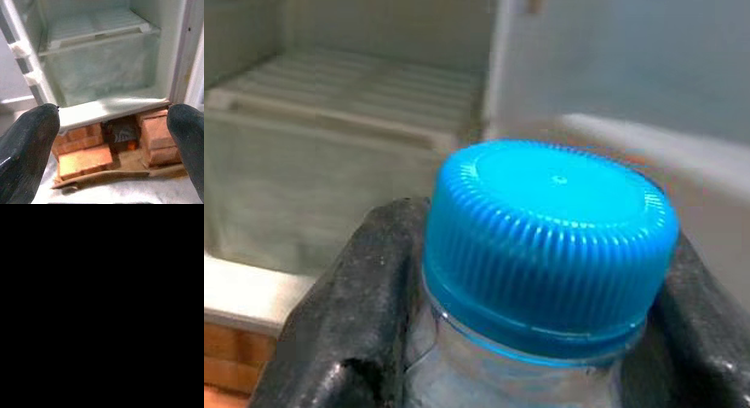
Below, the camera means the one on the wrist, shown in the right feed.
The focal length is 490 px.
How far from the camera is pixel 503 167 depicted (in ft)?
0.227

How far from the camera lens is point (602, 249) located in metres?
0.057

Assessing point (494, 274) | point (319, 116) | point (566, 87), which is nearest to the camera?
point (494, 274)

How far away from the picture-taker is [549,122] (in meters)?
0.257

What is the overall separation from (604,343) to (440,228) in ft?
0.084

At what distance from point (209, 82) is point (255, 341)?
34.2 cm

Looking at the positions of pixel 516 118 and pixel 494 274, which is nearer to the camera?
pixel 494 274

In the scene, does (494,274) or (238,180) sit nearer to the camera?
(494,274)

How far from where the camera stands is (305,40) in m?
0.774

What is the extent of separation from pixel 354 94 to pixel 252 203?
0.193 meters

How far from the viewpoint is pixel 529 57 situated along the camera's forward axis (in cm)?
24.9

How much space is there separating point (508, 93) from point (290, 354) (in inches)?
8.49

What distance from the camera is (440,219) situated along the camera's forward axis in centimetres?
6.5

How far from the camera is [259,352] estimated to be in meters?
0.652

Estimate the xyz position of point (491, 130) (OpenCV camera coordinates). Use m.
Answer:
(0.007, -0.041, 0.268)

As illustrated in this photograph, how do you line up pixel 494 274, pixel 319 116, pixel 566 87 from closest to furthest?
pixel 494 274, pixel 566 87, pixel 319 116

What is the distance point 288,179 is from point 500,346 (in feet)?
1.892

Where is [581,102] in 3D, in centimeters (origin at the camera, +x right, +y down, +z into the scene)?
(5.3, -5.3, 24.9)

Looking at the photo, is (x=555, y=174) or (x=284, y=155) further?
(x=284, y=155)

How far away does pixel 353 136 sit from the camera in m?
0.539

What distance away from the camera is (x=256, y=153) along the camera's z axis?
0.571 metres

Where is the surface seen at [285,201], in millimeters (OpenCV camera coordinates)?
(-242, -4, 605)

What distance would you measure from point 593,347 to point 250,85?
614 mm
